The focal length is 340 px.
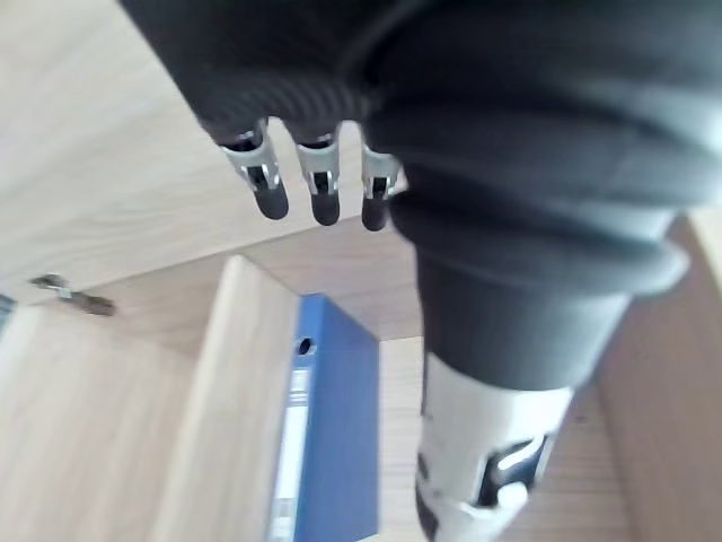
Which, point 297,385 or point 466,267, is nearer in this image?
point 466,267

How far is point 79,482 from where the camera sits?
20.33 inches

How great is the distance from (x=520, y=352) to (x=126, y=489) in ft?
2.472

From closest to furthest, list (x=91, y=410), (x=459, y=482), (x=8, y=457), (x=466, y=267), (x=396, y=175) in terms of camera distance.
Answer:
(x=466, y=267) → (x=459, y=482) → (x=396, y=175) → (x=8, y=457) → (x=91, y=410)

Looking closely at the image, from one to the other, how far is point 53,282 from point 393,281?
18.02 inches

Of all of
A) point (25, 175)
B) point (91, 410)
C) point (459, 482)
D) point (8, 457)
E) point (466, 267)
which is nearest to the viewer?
point (466, 267)

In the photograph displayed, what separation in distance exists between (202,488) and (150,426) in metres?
0.432

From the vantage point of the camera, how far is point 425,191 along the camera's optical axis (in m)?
0.063

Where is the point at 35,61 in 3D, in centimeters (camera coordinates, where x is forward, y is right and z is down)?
(22.1, -22.2, -14.5)

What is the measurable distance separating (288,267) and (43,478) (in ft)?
1.596

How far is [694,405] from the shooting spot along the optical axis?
25.8 centimetres

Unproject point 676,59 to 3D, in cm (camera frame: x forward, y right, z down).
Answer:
(3.9, 3.5, -2.6)

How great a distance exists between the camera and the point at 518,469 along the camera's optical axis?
0.081 m

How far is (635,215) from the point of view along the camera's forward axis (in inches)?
2.10

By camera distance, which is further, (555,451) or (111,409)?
(111,409)

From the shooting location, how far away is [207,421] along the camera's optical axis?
307mm

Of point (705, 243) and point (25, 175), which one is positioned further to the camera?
point (25, 175)

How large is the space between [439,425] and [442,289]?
3.9 centimetres

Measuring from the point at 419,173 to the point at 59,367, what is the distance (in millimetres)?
682

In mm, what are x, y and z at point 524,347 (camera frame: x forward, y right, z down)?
(65, 29, 13)

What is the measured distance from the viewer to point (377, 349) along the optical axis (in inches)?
23.73

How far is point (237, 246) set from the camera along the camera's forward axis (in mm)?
350

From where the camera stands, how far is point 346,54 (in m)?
0.053
